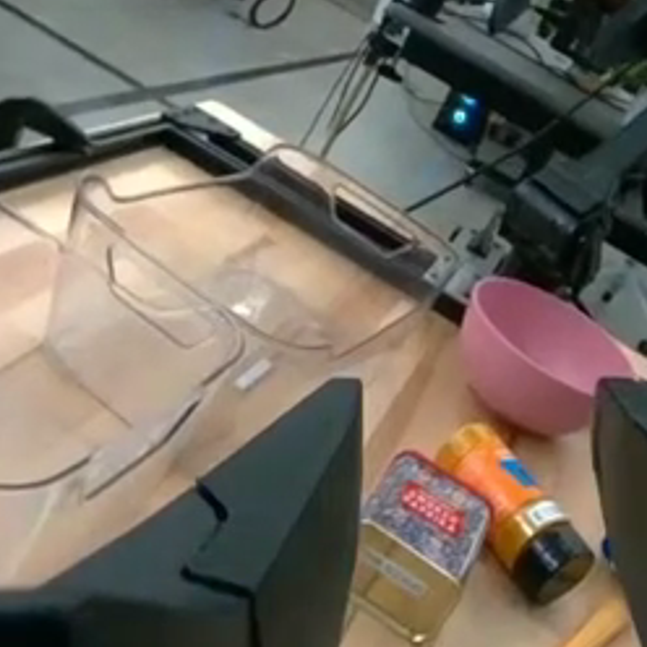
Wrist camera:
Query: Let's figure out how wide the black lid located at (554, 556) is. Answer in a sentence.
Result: The black lid located at (554, 556) measures 4.6 cm across.
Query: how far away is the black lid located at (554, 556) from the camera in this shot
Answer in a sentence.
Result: The estimated depth of the black lid located at (554, 556) from the camera is 48.7 cm.
